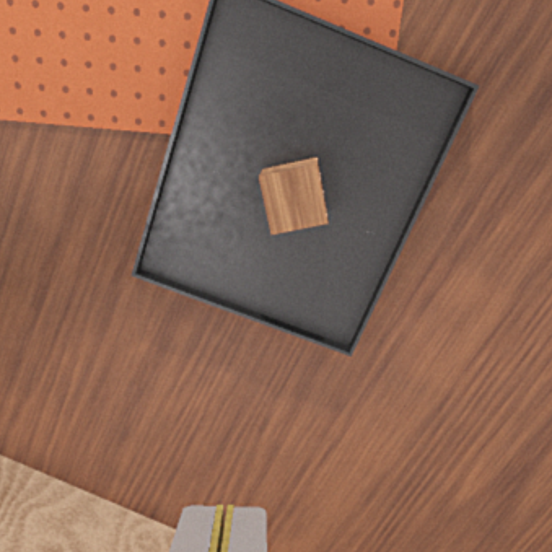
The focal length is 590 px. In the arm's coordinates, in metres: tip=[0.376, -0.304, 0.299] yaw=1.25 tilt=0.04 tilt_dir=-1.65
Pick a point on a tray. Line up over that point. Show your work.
Tray: at (280, 114)
Where the gripper would land: (281, 231)
Gap right in the picture ≈ -0.003 m
Gap up in the picture ≈ 0.067 m
Picture right, in the arm's axes = (cos(yaw), sin(yaw)) = (cos(1.25), sin(1.25)) = (0.315, 0.949)
Picture up, in the arm's axes = (-sin(yaw), cos(yaw)) = (-0.949, 0.315)
Move = gap right × picture right + gap up × picture up = -0.003 × (0.315, 0.949) + 0.067 × (-0.949, 0.315) = (-0.065, 0.018) m
Goal = tip + move = (0.376, -0.304) + (-0.065, 0.018) = (0.311, -0.286) m
Distance to move = √((-0.065)² + 0.018²) = 0.067 m
Lined up already (within 0.02 m)? 0.067 ≥ 0.02, so no
